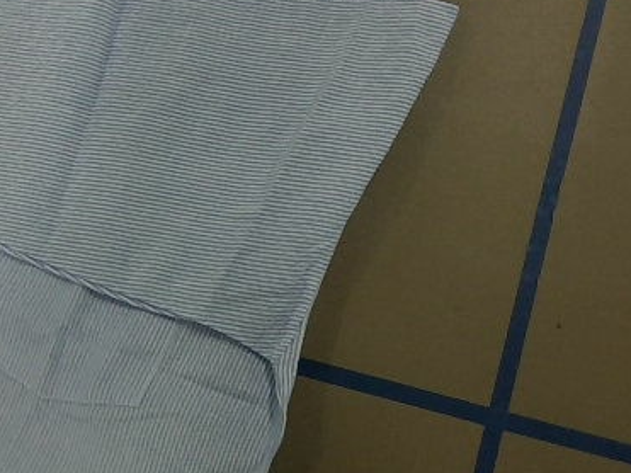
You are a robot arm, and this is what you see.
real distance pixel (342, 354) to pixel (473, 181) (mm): 121
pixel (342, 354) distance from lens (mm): 429
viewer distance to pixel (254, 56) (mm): 453
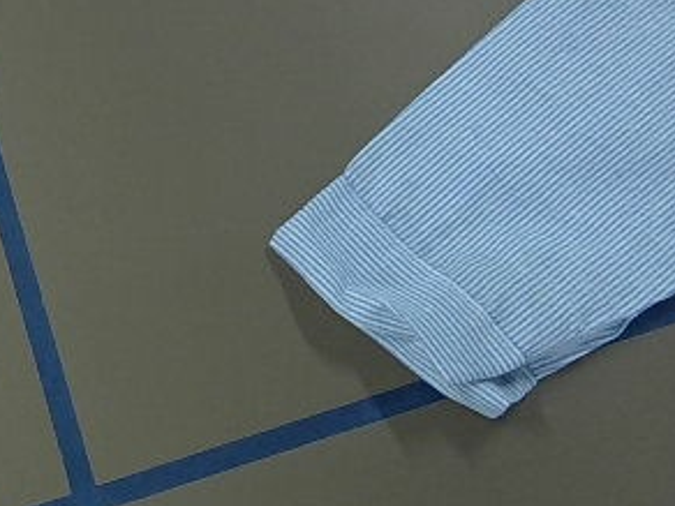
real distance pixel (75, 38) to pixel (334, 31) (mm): 115
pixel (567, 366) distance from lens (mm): 453
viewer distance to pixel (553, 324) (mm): 444
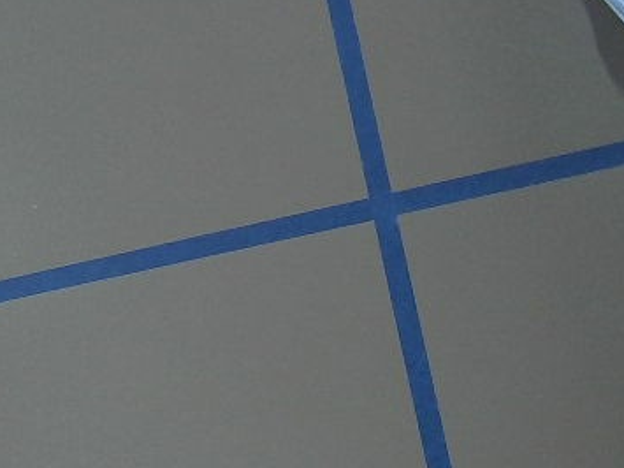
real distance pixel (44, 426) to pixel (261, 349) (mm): 106
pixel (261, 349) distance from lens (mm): 360
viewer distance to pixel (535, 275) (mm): 361
